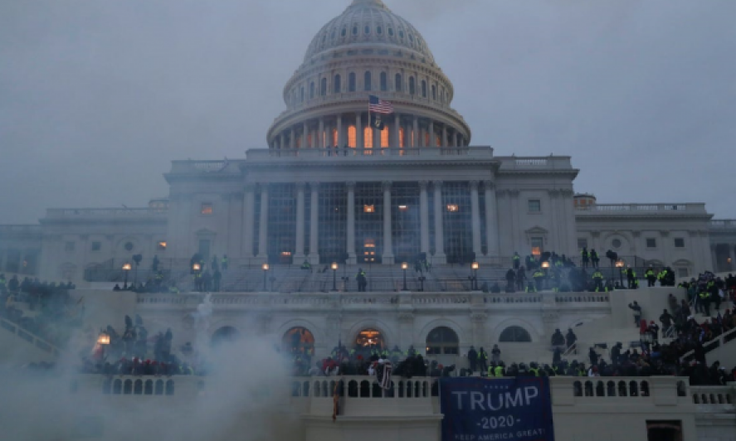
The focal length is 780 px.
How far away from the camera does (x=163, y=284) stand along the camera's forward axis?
42791mm

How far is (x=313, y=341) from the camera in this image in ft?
124

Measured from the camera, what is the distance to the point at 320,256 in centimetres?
6469

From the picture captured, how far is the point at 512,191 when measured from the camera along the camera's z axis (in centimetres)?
6849

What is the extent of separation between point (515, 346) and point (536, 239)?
3328cm

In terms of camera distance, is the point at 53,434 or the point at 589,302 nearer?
the point at 53,434

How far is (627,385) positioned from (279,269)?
3759 cm

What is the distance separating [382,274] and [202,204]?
2249cm

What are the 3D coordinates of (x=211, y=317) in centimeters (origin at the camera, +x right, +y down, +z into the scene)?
(-753, 464, 3763)

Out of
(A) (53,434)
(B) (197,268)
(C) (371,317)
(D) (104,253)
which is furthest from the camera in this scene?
(D) (104,253)

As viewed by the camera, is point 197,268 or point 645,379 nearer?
point 645,379

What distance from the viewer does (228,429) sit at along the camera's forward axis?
71.0ft

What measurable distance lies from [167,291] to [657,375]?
2508 cm

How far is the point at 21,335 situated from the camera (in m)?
26.7

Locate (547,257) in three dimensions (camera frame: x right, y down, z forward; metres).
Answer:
(11.62, 2.39, 50.84)

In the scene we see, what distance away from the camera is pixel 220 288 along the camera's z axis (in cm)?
4542

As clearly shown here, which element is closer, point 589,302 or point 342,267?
point 589,302

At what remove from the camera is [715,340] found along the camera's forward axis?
2750 cm

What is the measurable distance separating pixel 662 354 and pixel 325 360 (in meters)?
10.9

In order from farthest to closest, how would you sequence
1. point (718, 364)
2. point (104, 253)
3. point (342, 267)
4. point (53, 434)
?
point (104, 253)
point (342, 267)
point (718, 364)
point (53, 434)

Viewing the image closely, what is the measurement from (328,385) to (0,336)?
10765mm

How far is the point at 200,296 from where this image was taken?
1511 inches

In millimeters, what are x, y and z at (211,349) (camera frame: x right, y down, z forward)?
(-6489, 5339, 32447)
